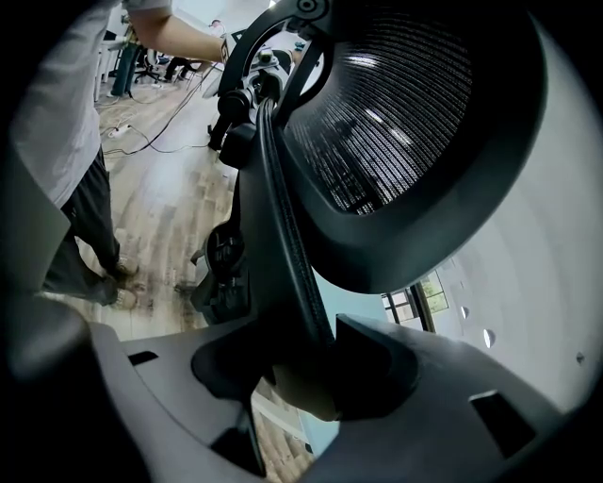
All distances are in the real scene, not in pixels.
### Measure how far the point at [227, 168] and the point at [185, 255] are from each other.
Around 1.323 metres, point to point.

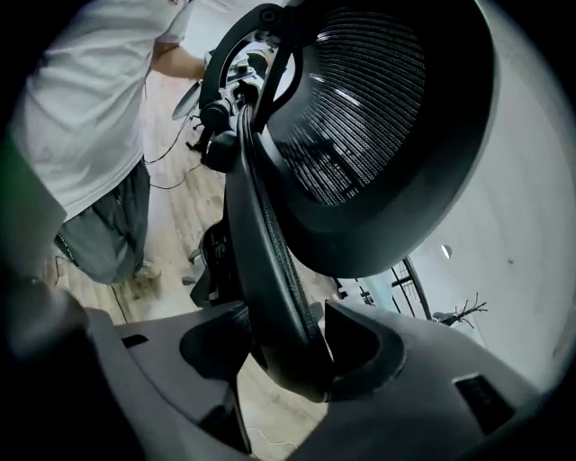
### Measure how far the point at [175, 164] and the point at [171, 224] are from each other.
Around 0.918 metres, point to point.

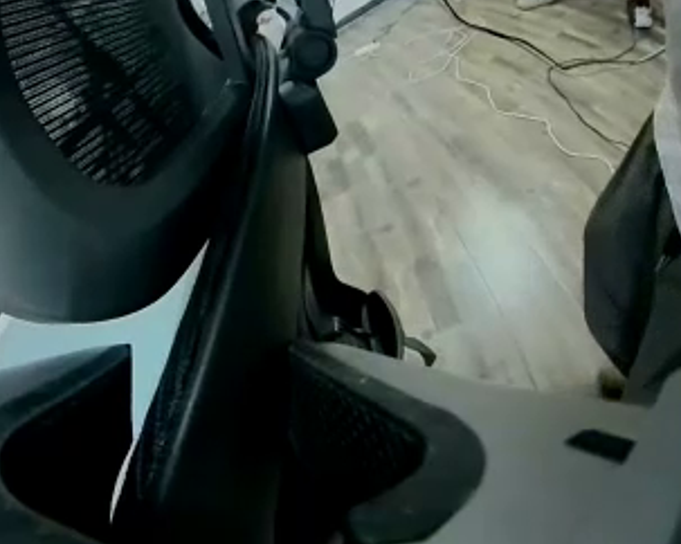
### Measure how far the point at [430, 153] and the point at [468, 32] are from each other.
Around 1.650 metres, point to point.

